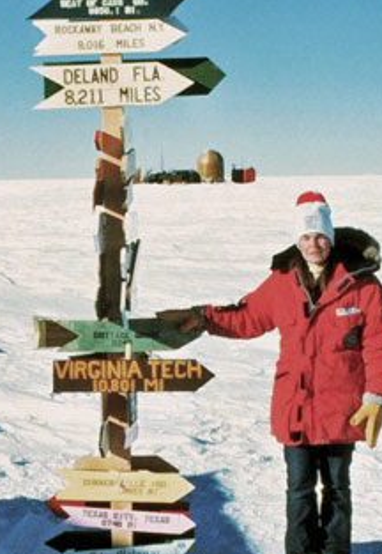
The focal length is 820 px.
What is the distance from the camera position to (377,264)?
10.9 ft

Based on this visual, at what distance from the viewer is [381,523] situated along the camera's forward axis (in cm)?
426

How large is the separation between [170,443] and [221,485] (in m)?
0.78

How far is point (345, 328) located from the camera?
130 inches

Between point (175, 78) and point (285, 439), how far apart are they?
153cm

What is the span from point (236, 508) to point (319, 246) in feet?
5.64

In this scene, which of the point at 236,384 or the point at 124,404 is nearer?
the point at 124,404

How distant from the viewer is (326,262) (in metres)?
3.42

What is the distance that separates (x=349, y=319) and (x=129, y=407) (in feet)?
3.15

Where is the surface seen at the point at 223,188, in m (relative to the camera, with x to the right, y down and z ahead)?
(1.94, -5.26, 48.83)

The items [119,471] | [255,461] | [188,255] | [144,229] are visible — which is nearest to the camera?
[119,471]

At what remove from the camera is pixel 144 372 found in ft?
10.7

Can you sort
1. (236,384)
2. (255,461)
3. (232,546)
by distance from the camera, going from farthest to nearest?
(236,384)
(255,461)
(232,546)

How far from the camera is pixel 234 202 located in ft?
115

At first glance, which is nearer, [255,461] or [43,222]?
[255,461]

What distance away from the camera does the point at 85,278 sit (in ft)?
41.9

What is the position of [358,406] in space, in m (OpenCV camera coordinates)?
(0.68, 0.52, 3.36)

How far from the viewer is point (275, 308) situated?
11.4ft

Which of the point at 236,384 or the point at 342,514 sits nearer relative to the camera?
the point at 342,514

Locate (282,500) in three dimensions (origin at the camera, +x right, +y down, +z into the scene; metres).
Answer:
(0.50, 1.22, 4.54)

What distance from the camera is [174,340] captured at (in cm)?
327

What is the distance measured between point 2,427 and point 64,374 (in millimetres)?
2489

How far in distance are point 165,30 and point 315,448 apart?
181 centimetres
